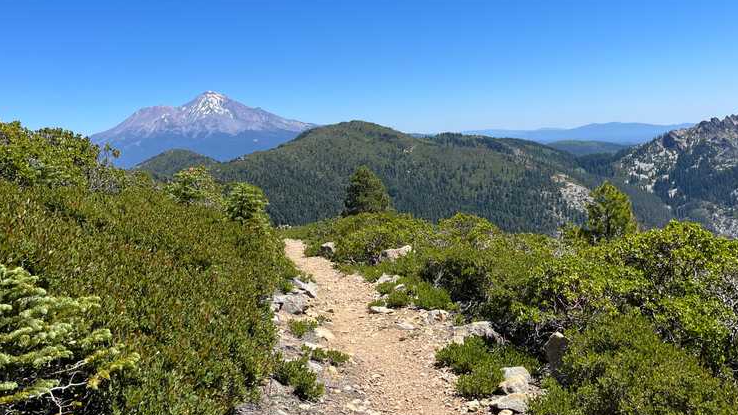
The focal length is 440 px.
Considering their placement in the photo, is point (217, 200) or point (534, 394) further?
point (217, 200)

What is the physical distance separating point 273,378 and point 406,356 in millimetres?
4276

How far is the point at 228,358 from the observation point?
6667 millimetres

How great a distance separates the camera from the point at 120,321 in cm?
562

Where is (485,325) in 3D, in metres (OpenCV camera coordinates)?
(3.30, 3.33, 12.33)

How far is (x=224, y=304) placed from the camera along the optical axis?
821 cm

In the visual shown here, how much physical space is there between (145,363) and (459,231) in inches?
766

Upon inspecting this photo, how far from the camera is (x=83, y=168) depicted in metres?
17.6

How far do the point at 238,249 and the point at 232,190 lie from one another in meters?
5.41

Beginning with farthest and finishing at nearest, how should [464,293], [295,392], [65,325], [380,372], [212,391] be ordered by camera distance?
[464,293], [380,372], [295,392], [212,391], [65,325]

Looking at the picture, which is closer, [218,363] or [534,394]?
[218,363]

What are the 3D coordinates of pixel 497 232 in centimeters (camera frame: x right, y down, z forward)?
(682, 133, 2307)

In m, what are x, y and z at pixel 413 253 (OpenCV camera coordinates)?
(2.14, 2.20, 20.89)

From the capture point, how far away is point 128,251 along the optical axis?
8.39 metres

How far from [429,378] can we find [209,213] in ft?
31.4

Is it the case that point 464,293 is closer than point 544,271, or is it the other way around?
point 544,271

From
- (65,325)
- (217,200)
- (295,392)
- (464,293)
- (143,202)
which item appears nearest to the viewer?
(65,325)

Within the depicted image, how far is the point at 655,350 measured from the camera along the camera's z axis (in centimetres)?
849

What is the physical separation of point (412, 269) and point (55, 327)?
592 inches

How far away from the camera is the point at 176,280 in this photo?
8008 millimetres

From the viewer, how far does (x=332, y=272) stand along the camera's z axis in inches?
865

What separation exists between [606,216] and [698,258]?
27233mm

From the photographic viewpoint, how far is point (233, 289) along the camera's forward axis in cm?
931
